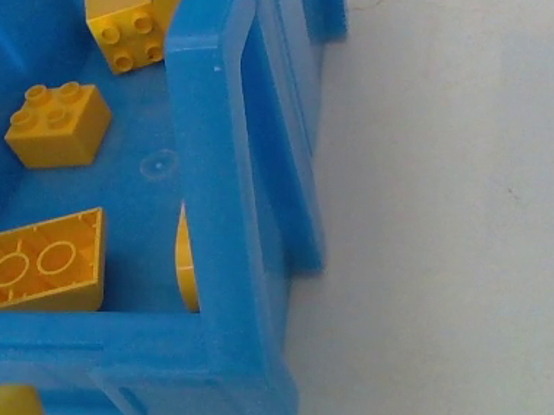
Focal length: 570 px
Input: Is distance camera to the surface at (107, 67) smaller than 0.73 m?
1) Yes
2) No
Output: 1
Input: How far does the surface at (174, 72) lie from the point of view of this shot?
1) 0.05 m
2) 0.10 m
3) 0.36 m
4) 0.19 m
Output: 2
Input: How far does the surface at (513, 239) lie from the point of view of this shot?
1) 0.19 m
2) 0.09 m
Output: 1
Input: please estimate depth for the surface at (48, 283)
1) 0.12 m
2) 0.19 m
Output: 2
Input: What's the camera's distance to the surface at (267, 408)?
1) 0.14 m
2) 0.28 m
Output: 1
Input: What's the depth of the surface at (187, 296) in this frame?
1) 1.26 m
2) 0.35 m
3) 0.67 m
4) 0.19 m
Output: 4
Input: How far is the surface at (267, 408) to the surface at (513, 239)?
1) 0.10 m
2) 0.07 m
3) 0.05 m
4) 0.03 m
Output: 1
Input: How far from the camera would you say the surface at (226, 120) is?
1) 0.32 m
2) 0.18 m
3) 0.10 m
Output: 3
